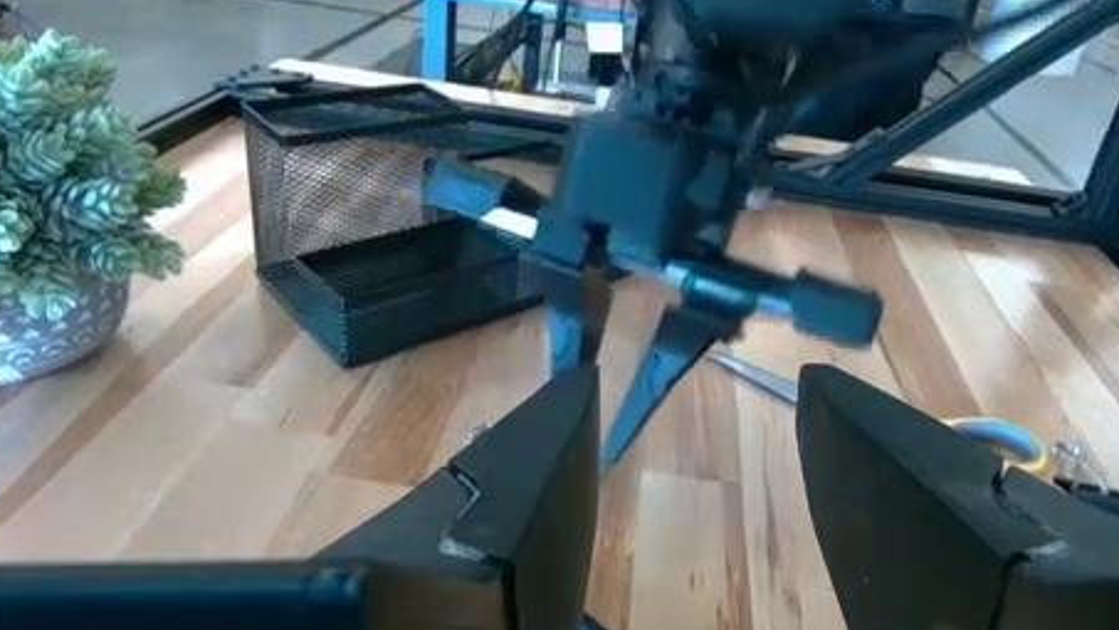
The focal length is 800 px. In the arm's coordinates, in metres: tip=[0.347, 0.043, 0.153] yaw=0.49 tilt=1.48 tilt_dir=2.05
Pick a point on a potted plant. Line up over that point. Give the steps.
Potted plant: pixel (6, 184)
Where the gripper would land: below the picture
Error right in the picture ~ -0.238 m
Error up in the picture ~ 0.185 m
Picture right, in the arm's axes = (cos(yaw), sin(yaw)) = (cos(0.49), sin(0.49)) = (0.882, 0.471)
Picture up, in the arm's axes = (-sin(yaw), cos(yaw)) = (-0.471, 0.882)
Move = error right * picture right + error up * picture up = -0.238 * (0.882, 0.471) + 0.185 * (-0.471, 0.882) = (-0.297, 0.051) m
Goal = tip + move = (0.347, 0.043) + (-0.297, 0.051) = (0.050, 0.094) m
Length of the move = sqrt((-0.297)**2 + 0.051**2) = 0.301 m
Lined up before moving (within 0.02 m)? 0.301 >= 0.02, so no
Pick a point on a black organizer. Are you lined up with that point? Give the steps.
Black organizer: pixel (379, 268)
Where the gripper would land: below the picture
Error right in the picture ~ -0.138 m
Error up in the picture ~ 0.307 m
Picture right, in the arm's axes = (cos(yaw), sin(yaw)) = (cos(0.49), sin(0.49)) = (0.882, 0.471)
Picture up, in the arm's axes = (-sin(yaw), cos(yaw)) = (-0.471, 0.882)
Move = error right * picture right + error up * picture up = -0.138 * (0.882, 0.471) + 0.307 * (-0.471, 0.882) = (-0.266, 0.206) m
Goal = tip + move = (0.347, 0.043) + (-0.266, 0.206) = (0.081, 0.249) m
Length of the move = sqrt((-0.266)**2 + 0.206**2) = 0.336 m
Lined up (within 0.02 m)? 0.336 >= 0.02, so no
